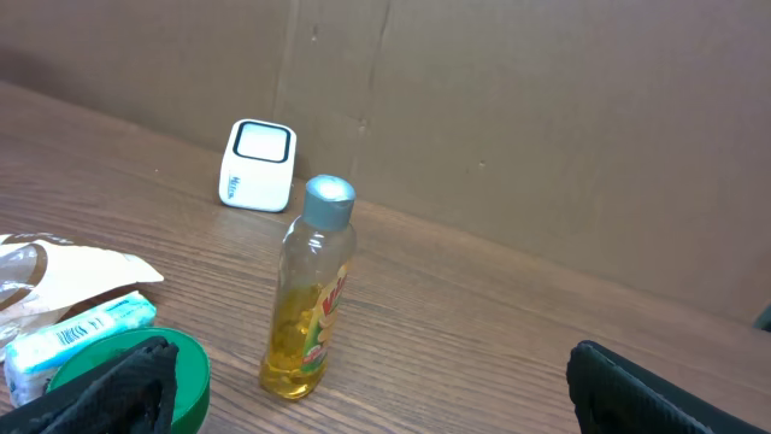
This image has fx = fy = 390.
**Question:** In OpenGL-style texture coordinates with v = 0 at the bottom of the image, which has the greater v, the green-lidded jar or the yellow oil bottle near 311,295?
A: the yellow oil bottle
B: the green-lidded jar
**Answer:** A

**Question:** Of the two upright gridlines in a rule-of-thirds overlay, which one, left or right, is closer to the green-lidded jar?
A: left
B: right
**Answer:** A

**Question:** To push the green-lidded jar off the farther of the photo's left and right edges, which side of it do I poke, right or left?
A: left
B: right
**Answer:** A

